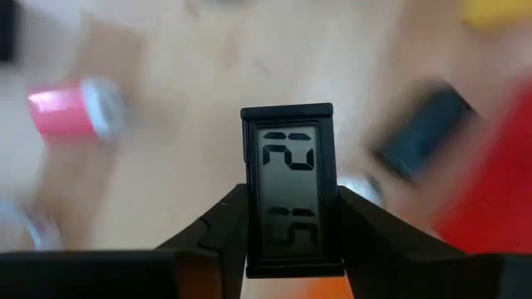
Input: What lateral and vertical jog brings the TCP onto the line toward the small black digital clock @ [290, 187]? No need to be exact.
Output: left 2 mm, up 11 mm
